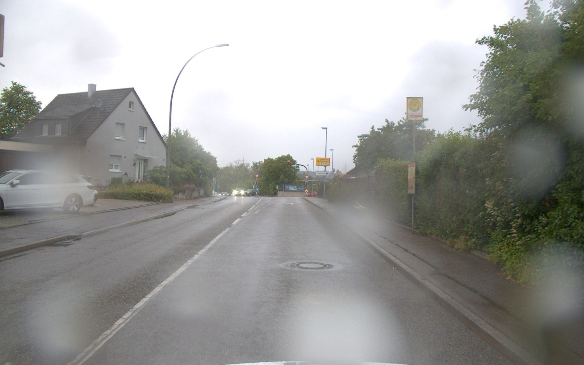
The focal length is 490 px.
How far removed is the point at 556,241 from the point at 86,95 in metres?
45.4

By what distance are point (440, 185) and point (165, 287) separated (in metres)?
7.11

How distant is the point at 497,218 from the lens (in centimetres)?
858

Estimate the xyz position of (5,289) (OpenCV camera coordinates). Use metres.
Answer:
(-4.14, 1.49, 6.97)

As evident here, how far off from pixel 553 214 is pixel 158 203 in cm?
2454

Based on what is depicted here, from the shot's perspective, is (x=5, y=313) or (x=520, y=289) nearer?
(x=5, y=313)

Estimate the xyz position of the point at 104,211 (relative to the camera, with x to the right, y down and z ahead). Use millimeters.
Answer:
(-7801, 1254, 19927)

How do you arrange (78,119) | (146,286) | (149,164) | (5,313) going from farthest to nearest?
(149,164) → (78,119) → (146,286) → (5,313)

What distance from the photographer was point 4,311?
578 centimetres

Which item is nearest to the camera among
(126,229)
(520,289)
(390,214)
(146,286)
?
(520,289)

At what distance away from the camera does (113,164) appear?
40977 millimetres

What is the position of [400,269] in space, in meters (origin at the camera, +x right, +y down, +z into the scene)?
(1.83, 1.51, 8.68)

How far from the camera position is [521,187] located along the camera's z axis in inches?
300

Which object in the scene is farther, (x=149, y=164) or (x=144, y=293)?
(x=149, y=164)

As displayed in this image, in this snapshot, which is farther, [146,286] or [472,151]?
[472,151]

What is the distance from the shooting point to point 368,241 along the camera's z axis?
40.7 feet

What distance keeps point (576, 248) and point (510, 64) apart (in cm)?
237

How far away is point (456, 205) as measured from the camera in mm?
10515

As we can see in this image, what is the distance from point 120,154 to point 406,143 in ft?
85.3

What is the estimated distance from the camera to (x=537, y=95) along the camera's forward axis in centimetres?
570

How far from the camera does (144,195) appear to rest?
2961 centimetres

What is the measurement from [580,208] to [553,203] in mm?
1380

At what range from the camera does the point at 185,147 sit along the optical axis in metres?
74.7
